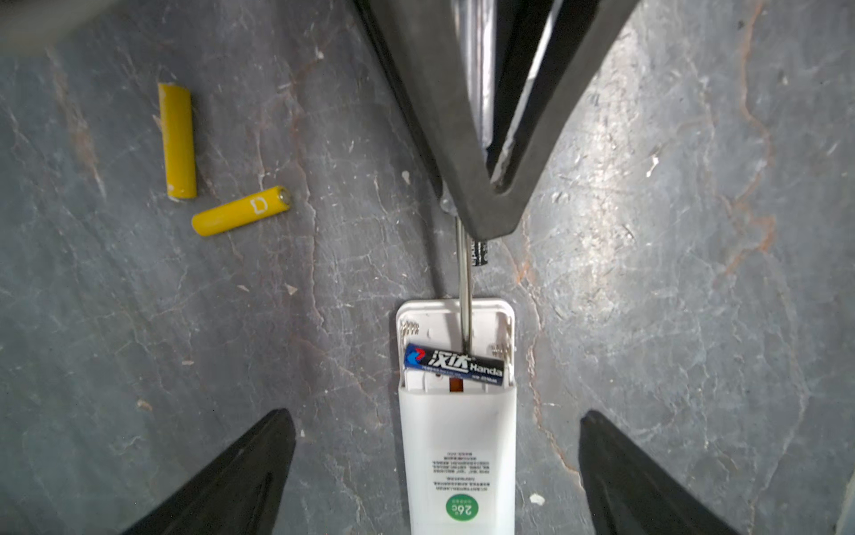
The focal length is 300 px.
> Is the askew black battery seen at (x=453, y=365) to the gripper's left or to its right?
right
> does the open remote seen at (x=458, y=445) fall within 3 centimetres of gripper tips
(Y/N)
N
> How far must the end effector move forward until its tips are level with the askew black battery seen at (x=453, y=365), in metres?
about 0.035 metres
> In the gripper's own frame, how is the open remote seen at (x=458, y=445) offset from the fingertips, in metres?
right by 0.013 metres, down by 0.045 metres, forward by 0.025 metres
